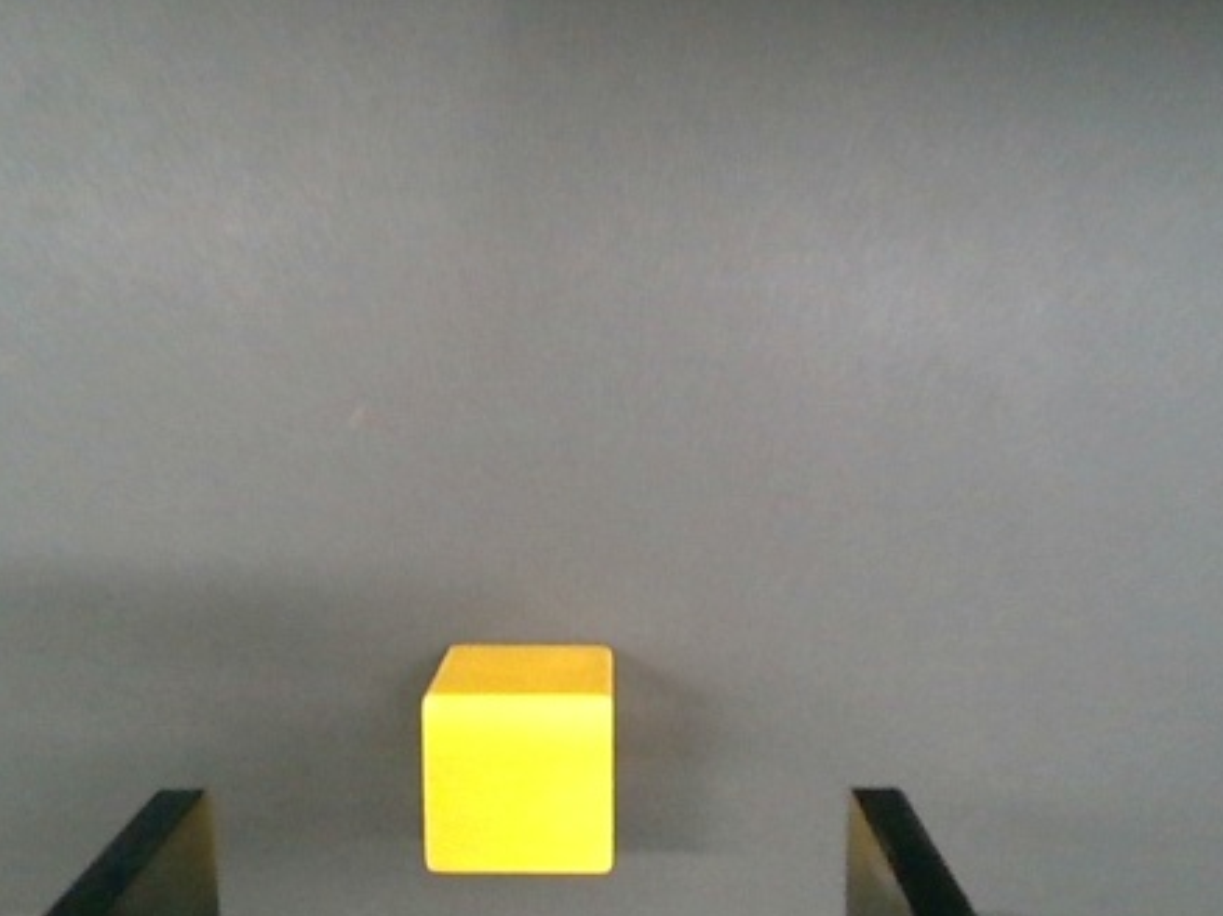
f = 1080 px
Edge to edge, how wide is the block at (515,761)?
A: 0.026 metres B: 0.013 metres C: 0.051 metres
C
